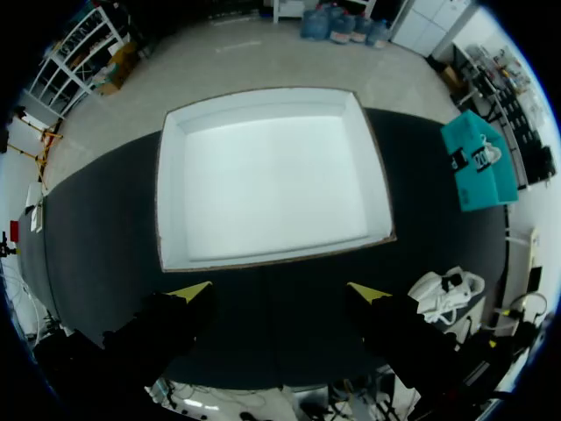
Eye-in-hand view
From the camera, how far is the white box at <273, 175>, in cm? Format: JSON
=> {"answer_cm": 36.3}
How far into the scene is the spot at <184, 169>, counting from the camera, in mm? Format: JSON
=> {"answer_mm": 359}
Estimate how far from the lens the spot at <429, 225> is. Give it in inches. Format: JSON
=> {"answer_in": 14.4}
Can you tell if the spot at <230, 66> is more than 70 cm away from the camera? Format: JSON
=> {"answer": false}
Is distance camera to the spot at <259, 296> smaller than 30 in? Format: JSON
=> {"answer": true}
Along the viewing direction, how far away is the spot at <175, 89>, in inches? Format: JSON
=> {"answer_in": 17.5}
